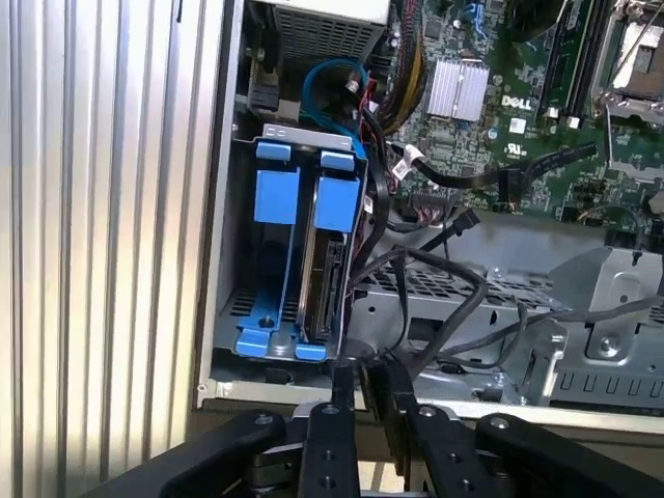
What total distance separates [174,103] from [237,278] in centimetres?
15.7

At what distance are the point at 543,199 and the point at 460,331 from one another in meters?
0.16

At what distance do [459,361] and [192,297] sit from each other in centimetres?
23.6

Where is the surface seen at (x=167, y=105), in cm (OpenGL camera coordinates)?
(-13.7, 12.3, -33.7)

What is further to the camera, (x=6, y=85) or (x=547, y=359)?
(x=6, y=85)

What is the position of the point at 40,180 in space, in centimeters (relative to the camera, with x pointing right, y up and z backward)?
(-24.3, 6.1, -33.8)

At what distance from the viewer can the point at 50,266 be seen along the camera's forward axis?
0.35 meters

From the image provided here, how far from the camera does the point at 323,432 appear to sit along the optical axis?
0.332 ft

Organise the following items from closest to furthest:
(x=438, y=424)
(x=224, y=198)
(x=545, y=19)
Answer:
(x=438, y=424), (x=224, y=198), (x=545, y=19)

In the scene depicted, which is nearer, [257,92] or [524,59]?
[257,92]

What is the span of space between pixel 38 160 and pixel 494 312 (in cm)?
38.0

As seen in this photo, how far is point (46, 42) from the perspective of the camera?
12.53 inches

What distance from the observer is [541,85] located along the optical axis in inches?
13.29

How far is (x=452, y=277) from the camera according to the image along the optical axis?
36.2 cm

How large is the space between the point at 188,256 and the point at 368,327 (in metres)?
0.18

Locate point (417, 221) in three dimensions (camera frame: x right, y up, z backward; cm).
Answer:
(7.2, 2.7, -34.7)

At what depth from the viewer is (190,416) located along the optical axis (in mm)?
213

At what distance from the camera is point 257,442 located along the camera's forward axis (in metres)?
0.10

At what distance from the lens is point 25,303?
1.174ft

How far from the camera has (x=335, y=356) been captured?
0.23 metres

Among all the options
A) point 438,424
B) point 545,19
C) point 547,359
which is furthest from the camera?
point 545,19

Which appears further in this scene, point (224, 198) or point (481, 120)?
point (481, 120)

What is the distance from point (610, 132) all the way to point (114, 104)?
1.346 feet
